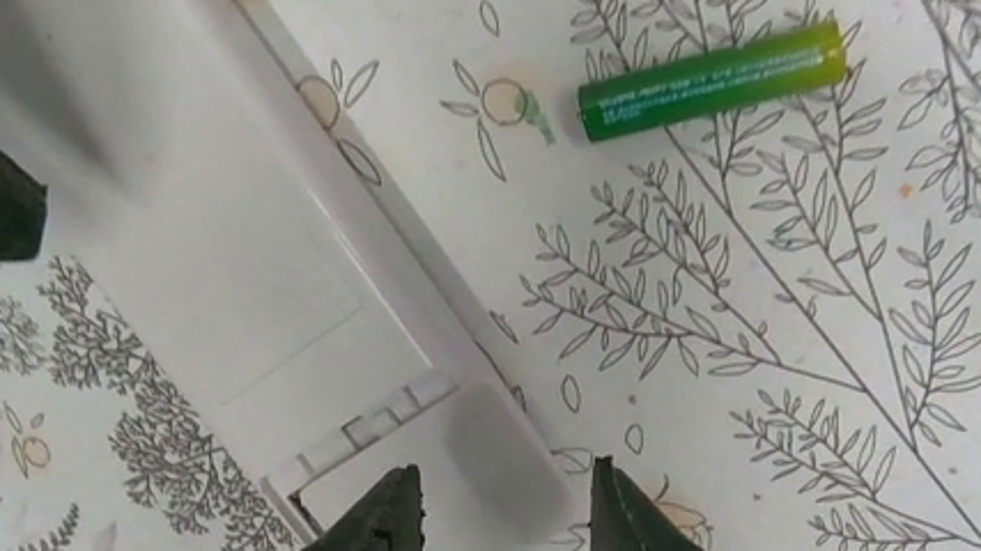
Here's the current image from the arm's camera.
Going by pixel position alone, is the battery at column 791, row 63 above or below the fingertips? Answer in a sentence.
In the picture, the battery at column 791, row 63 is above the fingertips.
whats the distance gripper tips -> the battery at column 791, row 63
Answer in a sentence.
The distance from the fingertips to the battery is 8.2cm.
